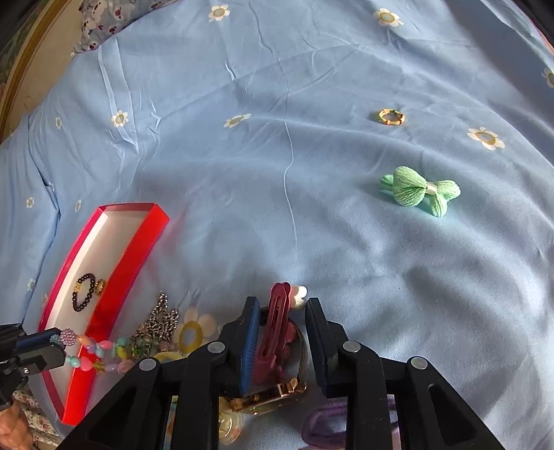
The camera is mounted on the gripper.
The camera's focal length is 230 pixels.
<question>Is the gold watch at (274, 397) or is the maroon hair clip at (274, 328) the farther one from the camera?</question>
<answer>maroon hair clip</answer>
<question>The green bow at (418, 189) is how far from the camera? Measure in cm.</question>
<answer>11.4</answer>
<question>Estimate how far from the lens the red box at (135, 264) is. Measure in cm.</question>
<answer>20.6</answer>
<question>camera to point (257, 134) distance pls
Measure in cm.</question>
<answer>26.7</answer>
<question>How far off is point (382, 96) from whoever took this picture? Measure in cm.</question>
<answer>24.4</answer>
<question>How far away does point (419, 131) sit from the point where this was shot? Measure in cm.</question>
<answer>18.1</answer>
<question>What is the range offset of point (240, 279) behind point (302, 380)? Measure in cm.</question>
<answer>6.1</answer>
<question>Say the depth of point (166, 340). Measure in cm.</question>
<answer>14.6</answer>
